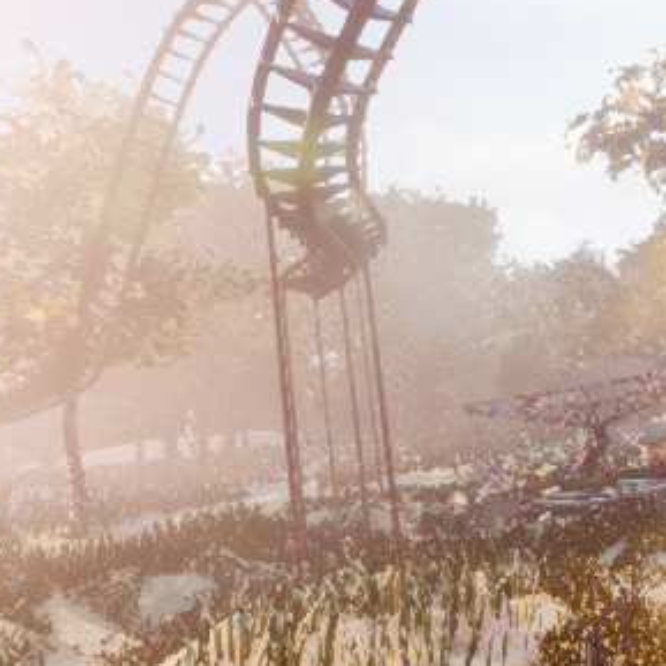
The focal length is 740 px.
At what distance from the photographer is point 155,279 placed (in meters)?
33.3

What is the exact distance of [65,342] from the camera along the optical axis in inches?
1457

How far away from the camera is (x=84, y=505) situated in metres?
36.8

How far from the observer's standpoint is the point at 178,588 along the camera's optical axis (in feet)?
76.9

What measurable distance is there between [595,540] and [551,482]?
5.37m

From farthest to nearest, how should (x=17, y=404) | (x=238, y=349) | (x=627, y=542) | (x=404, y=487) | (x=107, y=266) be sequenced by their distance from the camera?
1. (x=238, y=349)
2. (x=17, y=404)
3. (x=404, y=487)
4. (x=107, y=266)
5. (x=627, y=542)

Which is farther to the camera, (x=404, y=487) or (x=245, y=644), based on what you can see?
(x=404, y=487)

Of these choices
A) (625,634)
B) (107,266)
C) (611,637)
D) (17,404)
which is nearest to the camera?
(625,634)

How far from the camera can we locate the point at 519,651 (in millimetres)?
13490

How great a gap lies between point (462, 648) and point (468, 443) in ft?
148

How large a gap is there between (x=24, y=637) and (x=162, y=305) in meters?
18.5

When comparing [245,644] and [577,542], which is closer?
[245,644]

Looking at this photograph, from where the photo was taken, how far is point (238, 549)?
87.3 feet

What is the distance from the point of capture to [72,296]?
109 ft

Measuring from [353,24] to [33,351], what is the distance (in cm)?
2557

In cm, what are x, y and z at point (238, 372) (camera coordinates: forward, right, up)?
(8183, -884, -329)

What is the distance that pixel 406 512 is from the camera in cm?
3108

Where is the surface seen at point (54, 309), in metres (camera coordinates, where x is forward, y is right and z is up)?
(32.00, -10.40, 1.28)

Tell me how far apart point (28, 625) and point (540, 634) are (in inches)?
485

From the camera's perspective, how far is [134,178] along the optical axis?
34600mm

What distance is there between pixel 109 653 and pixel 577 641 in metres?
10.8

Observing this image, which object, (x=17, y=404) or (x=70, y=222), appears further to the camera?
(x=17, y=404)

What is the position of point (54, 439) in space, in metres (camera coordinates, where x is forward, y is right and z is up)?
(84.23, -26.43, -9.42)
